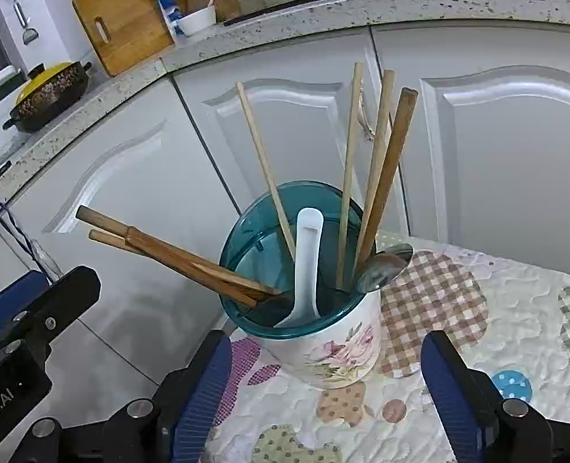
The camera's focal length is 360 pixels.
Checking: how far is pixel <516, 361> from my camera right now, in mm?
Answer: 238 millimetres.
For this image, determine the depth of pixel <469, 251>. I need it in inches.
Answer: 13.6 inches.
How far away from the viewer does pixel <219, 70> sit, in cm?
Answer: 60.5 centimetres.
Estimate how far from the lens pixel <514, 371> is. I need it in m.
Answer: 0.233 metres.
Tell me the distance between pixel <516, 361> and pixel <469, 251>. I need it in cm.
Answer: 13.9 centimetres.
